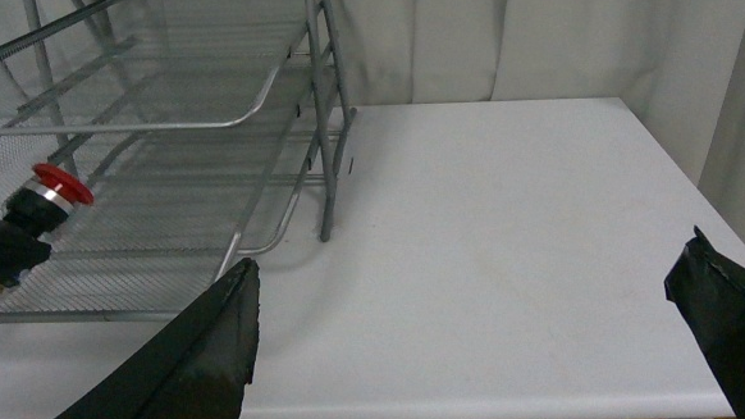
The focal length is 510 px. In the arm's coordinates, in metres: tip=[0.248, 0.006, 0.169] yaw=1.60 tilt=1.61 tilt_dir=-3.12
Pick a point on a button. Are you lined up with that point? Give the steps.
Button: at (58, 187)
Spot straight below the gripper: below the image
Offset right in the image ≈ -0.250 m
Offset up in the image ≈ 0.216 m
Image right, in the arm's axes = (cos(yaw), sin(yaw)) = (cos(1.60), sin(1.60)) = (-0.029, 1.000)
Image up, in the arm's axes = (-sin(yaw), cos(yaw)) = (-1.000, -0.029)
Move = offset right · image right + offset up · image up = -0.250 · (-0.029, 1.000) + 0.216 · (-1.000, -0.029) = (-0.209, -0.256) m
Target = tip + move = (0.248, 0.006) + (-0.209, -0.256) = (0.039, -0.250) m
Distance to move = √((-0.209)² + (-0.256)²) = 0.330 m
Lined up (within 0.02 m)? 0.330 ≥ 0.02, so no
